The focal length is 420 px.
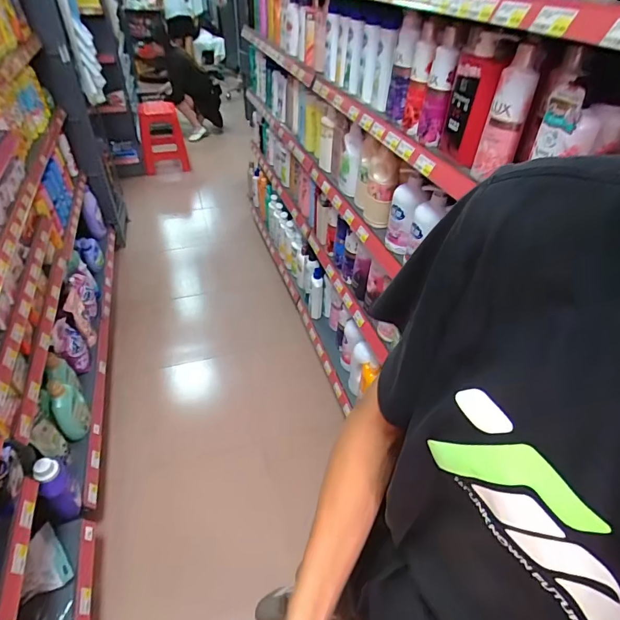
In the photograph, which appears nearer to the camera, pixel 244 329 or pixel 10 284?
pixel 10 284

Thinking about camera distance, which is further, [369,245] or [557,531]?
[369,245]

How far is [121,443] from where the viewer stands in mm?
1602

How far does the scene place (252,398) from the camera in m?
2.10

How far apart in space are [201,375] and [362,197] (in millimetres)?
1185

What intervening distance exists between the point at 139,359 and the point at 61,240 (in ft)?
1.98

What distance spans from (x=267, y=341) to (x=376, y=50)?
55.53 inches

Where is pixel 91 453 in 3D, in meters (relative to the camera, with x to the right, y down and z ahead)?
(-0.739, 0.485, 1.412)

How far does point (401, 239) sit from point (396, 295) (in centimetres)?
73.2

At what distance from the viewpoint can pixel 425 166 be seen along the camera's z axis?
0.86 meters

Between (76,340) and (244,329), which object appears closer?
(76,340)

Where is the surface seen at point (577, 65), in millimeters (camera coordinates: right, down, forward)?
(416, -380, 651)

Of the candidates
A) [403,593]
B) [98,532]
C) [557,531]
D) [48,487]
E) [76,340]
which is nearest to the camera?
[557,531]

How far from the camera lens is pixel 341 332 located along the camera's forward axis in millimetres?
1672

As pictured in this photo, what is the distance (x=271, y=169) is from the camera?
227.3 centimetres

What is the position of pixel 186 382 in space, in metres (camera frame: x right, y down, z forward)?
(-0.578, 0.338, 1.959)

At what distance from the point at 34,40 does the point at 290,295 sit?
1.70 metres

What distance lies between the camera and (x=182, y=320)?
223.4 centimetres

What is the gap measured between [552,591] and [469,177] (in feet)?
2.27

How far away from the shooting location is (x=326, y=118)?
4.564 feet

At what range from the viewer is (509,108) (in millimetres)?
668

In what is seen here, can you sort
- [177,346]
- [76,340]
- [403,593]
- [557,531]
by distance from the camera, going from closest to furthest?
[557,531] → [403,593] → [76,340] → [177,346]

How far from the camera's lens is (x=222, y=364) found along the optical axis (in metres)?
2.04
